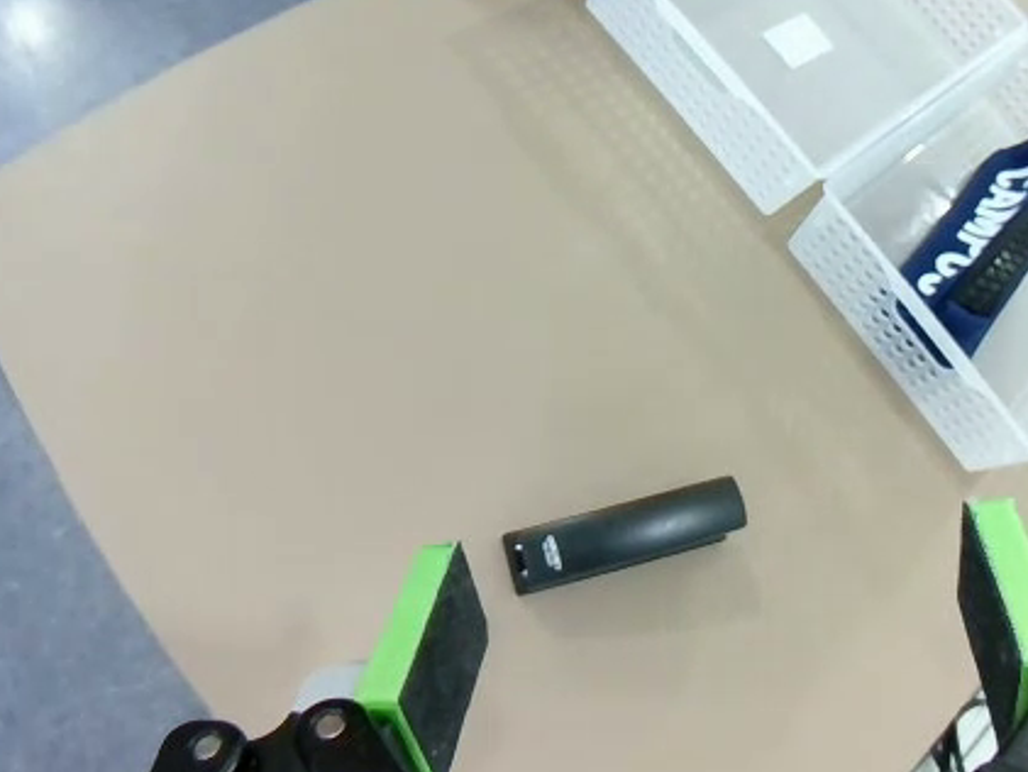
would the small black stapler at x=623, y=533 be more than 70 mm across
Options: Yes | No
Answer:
No
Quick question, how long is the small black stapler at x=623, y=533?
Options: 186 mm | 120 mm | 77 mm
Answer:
120 mm
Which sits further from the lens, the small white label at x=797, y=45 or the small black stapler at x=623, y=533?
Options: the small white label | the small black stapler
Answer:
the small white label
